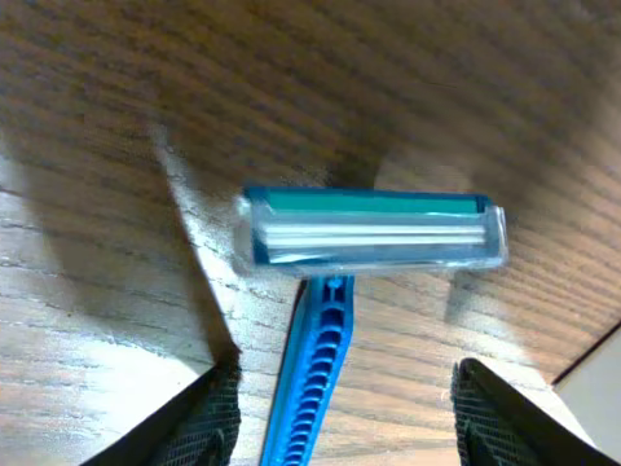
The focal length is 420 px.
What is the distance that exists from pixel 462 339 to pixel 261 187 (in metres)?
0.072

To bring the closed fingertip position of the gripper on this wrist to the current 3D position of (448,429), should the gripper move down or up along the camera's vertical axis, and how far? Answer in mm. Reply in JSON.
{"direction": "down", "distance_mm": 32}

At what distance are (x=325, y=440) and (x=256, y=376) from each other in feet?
0.134

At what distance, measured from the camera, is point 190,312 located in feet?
0.273

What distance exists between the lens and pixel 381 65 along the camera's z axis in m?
0.062

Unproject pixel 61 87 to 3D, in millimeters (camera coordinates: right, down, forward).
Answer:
(-32, -19, 56)

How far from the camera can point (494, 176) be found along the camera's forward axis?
7.9cm

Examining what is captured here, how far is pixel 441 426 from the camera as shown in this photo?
136mm

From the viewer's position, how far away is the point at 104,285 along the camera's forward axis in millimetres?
75

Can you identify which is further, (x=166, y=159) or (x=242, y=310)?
(x=242, y=310)

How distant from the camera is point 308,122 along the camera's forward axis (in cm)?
6.5

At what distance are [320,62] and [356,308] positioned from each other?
53mm

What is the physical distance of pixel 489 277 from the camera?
97 mm

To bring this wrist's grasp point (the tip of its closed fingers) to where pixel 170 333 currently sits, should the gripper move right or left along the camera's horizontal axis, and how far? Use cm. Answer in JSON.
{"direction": "left", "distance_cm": 3.3}

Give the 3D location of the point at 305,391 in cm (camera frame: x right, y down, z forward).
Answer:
(-0.1, 3.6, 9.7)

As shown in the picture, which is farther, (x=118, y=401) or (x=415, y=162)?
(x=118, y=401)

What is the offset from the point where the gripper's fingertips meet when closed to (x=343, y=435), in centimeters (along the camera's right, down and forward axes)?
(0.5, 2.7, 3.0)

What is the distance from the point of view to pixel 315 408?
0.327ft

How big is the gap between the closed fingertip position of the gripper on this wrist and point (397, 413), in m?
0.042

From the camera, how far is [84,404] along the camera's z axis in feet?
0.302

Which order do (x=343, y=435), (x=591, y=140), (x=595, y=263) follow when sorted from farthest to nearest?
(x=343, y=435) → (x=595, y=263) → (x=591, y=140)

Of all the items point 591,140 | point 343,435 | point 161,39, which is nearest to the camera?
point 161,39

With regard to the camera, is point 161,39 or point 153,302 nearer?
point 161,39

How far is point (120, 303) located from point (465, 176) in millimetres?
68

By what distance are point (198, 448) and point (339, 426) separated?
54mm

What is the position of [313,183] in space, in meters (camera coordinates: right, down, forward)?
(0.001, -0.009, 0.072)

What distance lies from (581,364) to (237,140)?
0.131 m
